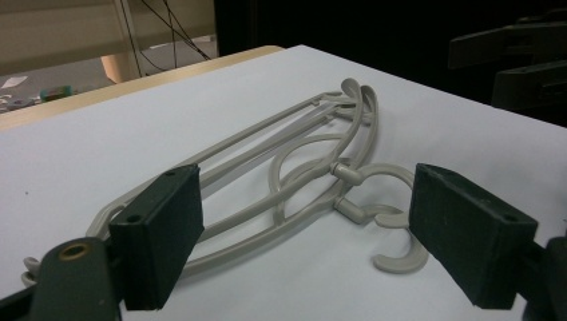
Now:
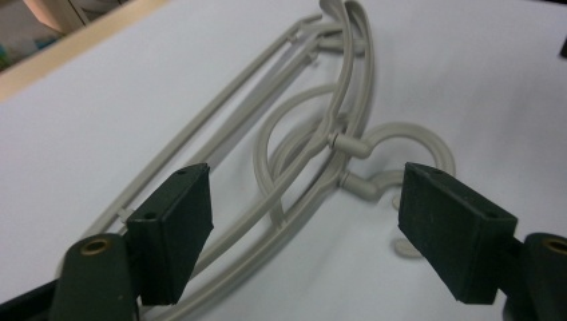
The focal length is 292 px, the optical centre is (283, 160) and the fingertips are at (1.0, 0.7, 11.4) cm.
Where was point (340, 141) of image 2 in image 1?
[339, 168]
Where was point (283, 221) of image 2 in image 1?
[283, 221]
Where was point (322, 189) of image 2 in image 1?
[320, 205]
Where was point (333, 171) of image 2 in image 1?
[331, 195]
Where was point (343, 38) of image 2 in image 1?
[355, 109]
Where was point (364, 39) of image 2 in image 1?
[372, 113]
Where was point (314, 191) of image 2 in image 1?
[313, 206]
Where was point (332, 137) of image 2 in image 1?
[333, 165]
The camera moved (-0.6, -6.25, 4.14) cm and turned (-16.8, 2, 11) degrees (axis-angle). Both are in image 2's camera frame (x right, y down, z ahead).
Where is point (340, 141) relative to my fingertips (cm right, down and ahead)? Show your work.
Match in image 1: (339, 168)
Lens distortion: small
With the camera's turn undone = (339, 168) rotated by (16.8, -2, -11) degrees = (323, 71)
Disparity in y = 71 - 141 = -70 px
Pixels from centre = 71 - 160 = -89 px
Depth = (focal length * move down - pixels from centre * move ahead) / disparity = (292 * (-6.25) - (-89) * 4.14) / (-70) = (-1825 - (-368.46)) / (-70) = -1456.54 / (-70) = 20.8 cm
Right of the camera = (x - centre x) * depth / focal length = (340 - 283) * 20.8 / 292 = 4.1 cm
Down from the camera = (y - centre y) * depth / focal length = (141 - 160) * 20.8 / 292 = -1.4 cm
Offset = (right, down, depth) - fingertips = (4.1, -1.4, 20.8) - (1.0, 0.7, 11.4) = (3.1, -2.1, 9.4) cm
Between the fingers? no
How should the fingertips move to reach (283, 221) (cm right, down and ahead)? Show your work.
Match in image 1: (283, 221)
Lens distortion: small
With the camera's turn undone = (283, 221) rotated by (16.8, -2, -11) degrees = (276, 135)
Disparity in y = 135 - 221 = -86 px
Pixels from centre = 135 - 160 = -25 px
Depth = (focal length * move down - pixels from centre * move ahead) / disparity = (292 * (-6.25) - (-25) * 4.14) / (-86) = (-1825 - (-103.5)) / (-86) = -1721.5 / (-86) = 20.0 cm
Right of the camera = (x - centre x) * depth / focal length = (283 - 283) * 20.0 / 292 = 0.0 cm
Down from the camera = (y - centre y) * depth / focal length = (221 - 160) * 20.0 / 292 = 4.2 cm
Offset = (right, down, depth) - fingertips = (0.0, 4.2, 20.0) - (1.0, 0.7, 11.4) = (-1.0, 3.5, 8.6) cm
Between the fingers? no
